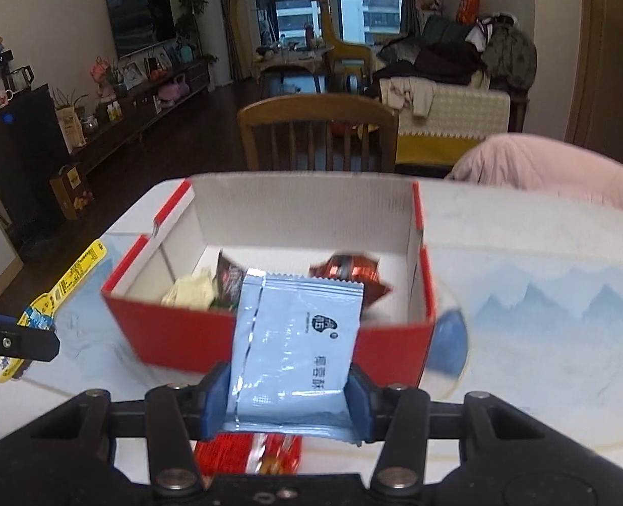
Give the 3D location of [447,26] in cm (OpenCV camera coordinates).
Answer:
(126.8, -209.1, 283.6)

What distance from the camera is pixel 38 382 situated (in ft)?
1.11

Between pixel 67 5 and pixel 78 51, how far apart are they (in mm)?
446

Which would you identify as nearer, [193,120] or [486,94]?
[486,94]

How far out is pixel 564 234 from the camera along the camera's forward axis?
1.637 feet

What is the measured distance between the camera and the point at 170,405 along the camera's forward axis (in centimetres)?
8.0

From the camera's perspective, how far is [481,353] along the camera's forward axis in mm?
351

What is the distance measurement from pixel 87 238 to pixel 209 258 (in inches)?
72.21

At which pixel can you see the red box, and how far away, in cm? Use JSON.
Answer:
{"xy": [175, 338], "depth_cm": 31.1}

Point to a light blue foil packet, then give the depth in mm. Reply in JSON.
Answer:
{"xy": [296, 343], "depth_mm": 125}

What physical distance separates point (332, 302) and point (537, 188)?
0.78 metres

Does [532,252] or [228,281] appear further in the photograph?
[532,252]

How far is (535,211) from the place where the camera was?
1.795 ft

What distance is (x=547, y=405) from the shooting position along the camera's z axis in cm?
29.3

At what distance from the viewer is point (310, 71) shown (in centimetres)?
319.4

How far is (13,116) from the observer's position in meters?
1.57

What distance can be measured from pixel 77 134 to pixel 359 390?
284.0 centimetres

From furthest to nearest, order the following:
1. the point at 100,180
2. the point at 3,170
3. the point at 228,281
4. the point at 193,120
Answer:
the point at 193,120 > the point at 100,180 > the point at 3,170 > the point at 228,281

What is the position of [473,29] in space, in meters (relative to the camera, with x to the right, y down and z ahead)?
(0.973, -1.345, 1.802)
